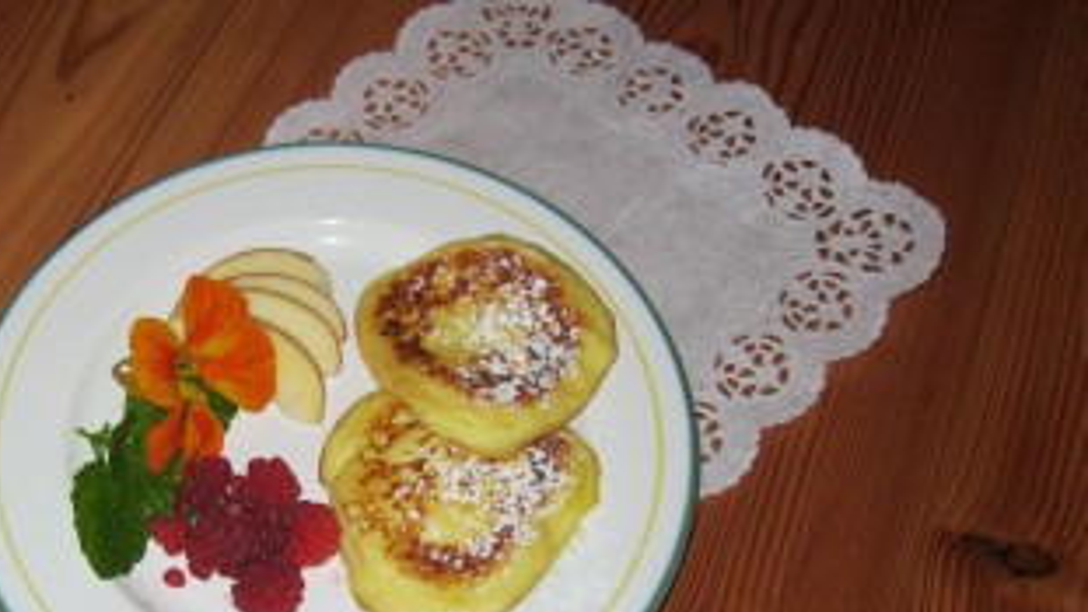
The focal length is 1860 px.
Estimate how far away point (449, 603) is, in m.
0.617
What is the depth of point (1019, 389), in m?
0.675
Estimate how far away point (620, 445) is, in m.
0.647
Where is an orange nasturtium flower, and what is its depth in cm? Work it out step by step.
Location: (201, 368)
Edge pixels: (162, 470), (232, 288)
Span in pixels = √((232 - 162)² + (470 - 288)²) = 195 px
Actual span ≈ 7.0 cm
Distance from the camera = focal length · actual span / span in pixels = 1860 · 7.0 / 195 = 66.8 cm
